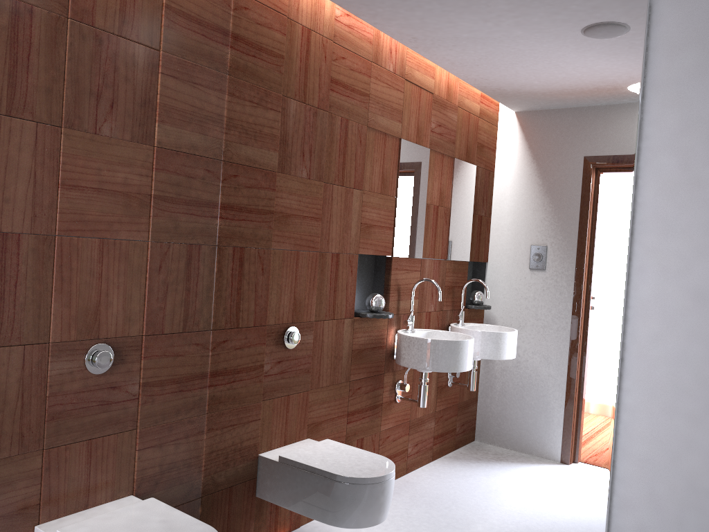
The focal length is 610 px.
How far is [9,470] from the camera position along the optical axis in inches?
68.7

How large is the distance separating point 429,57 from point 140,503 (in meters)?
1.64

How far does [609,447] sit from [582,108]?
829 mm

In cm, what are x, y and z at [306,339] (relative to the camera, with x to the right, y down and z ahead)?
(-16, 24, 203)

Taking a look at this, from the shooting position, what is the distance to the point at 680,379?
1.41 m

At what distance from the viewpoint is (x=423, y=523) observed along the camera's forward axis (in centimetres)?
176

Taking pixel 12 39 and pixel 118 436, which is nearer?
pixel 12 39

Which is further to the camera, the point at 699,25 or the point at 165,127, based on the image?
the point at 165,127

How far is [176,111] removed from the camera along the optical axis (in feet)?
6.92

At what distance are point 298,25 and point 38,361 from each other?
1.35 meters

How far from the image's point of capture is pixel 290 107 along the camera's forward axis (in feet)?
6.88

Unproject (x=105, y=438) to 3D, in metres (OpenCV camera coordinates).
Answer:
(-0.80, 0.56, 1.98)

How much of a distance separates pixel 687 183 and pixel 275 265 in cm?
128

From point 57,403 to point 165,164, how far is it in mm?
832

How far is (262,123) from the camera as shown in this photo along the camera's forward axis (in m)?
2.17

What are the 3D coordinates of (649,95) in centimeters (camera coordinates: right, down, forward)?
(70, -40, 146)

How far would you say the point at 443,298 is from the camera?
174cm

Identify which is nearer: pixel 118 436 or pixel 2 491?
pixel 2 491

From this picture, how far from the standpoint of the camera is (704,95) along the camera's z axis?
1391 mm

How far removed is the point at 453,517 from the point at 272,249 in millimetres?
1032

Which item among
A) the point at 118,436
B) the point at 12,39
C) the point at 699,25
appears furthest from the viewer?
the point at 118,436

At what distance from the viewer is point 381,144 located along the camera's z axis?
1.88 meters

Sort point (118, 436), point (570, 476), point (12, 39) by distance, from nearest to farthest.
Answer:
1. point (570, 476)
2. point (12, 39)
3. point (118, 436)
